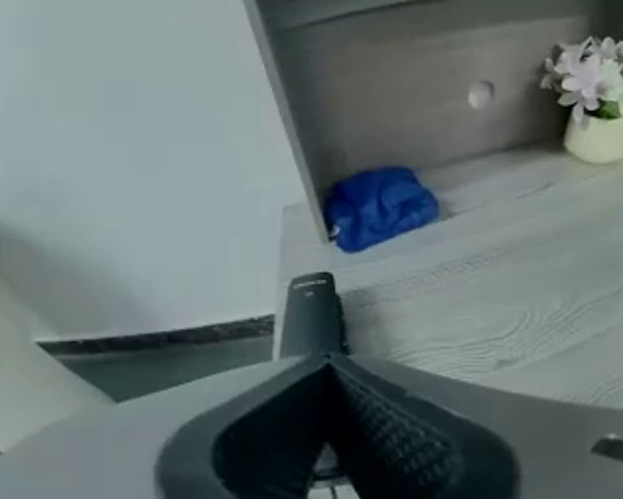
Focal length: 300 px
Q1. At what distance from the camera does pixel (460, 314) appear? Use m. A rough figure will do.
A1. Roughly 0.28 m.

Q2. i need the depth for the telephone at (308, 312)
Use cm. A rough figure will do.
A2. Maybe 27 cm.

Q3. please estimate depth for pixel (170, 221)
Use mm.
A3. Looks like 611 mm.

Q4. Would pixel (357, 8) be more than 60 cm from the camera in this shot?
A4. no

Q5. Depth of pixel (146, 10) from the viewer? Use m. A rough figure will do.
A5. Roughly 0.34 m.

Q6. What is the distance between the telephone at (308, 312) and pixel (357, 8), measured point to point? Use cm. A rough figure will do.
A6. Best guess: 38 cm.

